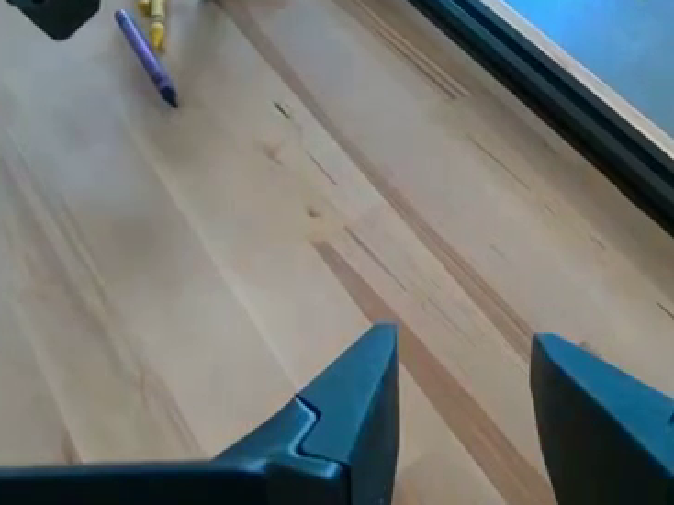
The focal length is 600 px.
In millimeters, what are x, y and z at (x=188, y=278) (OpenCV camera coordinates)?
(-71, 12, 305)

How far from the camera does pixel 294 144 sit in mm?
332

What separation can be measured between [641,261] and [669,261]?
0.042 feet

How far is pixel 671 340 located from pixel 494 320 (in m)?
0.08

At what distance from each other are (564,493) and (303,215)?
0.24m

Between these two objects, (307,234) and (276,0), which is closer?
(307,234)

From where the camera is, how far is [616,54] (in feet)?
4.63

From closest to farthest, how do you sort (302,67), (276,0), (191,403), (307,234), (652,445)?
1. (652,445)
2. (191,403)
3. (307,234)
4. (302,67)
5. (276,0)

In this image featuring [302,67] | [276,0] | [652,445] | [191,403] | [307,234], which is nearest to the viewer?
[652,445]

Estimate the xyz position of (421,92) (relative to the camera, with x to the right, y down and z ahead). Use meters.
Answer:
(0.048, -0.091, 0.333)

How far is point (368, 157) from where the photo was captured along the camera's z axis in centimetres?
32.0

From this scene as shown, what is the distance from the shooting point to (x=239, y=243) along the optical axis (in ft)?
1.01

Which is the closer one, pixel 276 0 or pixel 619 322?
pixel 619 322

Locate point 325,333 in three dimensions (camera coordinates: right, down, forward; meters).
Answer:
(-0.004, 0.037, 0.278)

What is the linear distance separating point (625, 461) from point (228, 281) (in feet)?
0.82

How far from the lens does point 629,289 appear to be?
25.8 centimetres

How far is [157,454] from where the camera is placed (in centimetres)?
26.7

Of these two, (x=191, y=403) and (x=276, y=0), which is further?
(x=276, y=0)

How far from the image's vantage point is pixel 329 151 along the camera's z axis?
32.6 centimetres

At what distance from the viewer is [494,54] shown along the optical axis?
32.4cm

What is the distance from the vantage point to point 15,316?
0.31 m

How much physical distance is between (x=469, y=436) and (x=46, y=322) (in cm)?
20.8

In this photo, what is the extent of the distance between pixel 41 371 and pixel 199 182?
0.384ft
